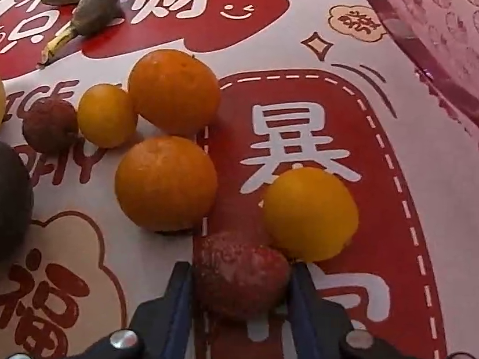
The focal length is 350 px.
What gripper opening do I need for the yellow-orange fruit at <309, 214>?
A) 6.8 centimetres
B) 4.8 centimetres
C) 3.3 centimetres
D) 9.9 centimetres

C

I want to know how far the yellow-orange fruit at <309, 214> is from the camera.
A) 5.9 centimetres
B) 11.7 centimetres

B

